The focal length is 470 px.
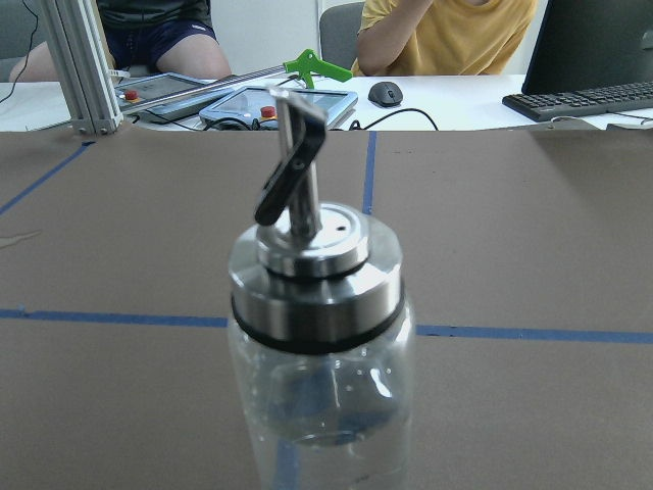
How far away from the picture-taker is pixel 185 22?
61.28 inches

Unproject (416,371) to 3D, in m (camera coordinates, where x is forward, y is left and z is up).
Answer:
(0.310, -0.059, -0.084)

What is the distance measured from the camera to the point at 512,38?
1.357 meters

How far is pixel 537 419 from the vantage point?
27.7 centimetres

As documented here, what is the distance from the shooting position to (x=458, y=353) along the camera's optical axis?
0.321 m

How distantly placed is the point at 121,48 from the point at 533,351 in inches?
64.71

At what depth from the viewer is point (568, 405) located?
28.4cm

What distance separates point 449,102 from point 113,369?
3.223 feet

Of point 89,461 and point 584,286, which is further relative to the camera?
point 584,286

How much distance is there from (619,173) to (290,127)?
0.553m

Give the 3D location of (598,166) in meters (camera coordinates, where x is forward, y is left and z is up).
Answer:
(0.558, -0.320, 0.091)

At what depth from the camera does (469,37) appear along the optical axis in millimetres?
1327

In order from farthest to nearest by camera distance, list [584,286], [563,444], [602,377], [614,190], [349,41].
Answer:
[349,41] > [614,190] > [584,286] > [602,377] > [563,444]

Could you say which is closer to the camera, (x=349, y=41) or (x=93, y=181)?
(x=93, y=181)

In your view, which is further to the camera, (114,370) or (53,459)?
(114,370)

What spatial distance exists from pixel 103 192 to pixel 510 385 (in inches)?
18.60

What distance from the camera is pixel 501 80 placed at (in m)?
1.242

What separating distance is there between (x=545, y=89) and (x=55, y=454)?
2.331 ft

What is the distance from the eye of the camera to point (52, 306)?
14.81 inches

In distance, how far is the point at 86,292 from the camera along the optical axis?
391 millimetres

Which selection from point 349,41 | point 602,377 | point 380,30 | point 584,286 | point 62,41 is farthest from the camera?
point 349,41

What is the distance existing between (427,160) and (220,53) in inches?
44.76

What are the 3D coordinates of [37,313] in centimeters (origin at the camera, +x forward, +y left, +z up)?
(37.0, 22.8, -5.5)
